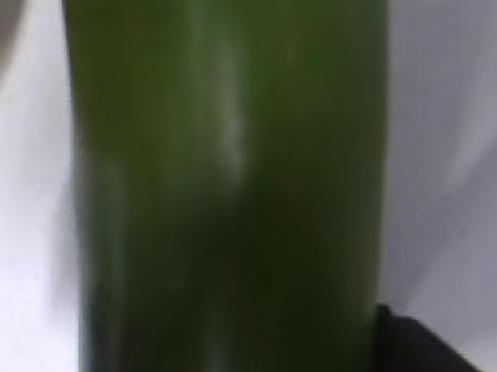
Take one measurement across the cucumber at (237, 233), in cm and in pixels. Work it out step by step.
True size: about 4.0 cm
Edge pixels: (82, 236), (379, 232)
Size in the image = sqrt((379 - 82)^2 + (236 - 232)^2) = 297 px
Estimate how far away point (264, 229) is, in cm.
8.8
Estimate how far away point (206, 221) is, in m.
0.089
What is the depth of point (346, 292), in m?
0.096
